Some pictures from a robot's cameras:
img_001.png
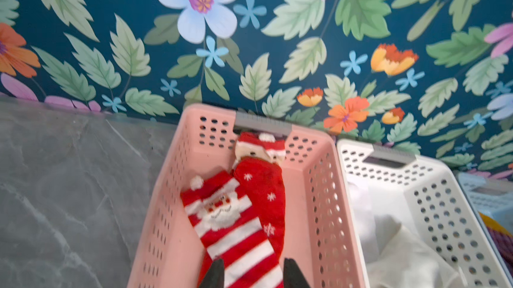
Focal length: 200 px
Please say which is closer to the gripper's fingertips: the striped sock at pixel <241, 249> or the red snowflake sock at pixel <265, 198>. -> the striped sock
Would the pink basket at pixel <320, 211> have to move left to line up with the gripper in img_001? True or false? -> true
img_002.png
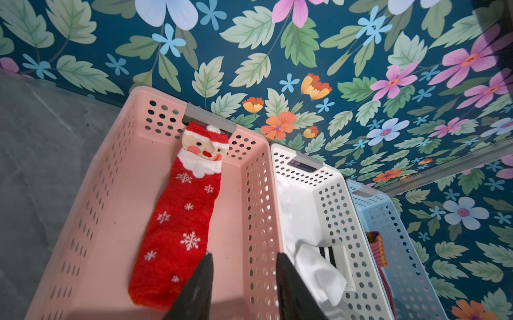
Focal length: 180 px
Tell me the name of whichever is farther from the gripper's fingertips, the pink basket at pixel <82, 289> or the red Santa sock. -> the pink basket
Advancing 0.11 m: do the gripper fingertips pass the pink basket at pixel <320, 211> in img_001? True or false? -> false
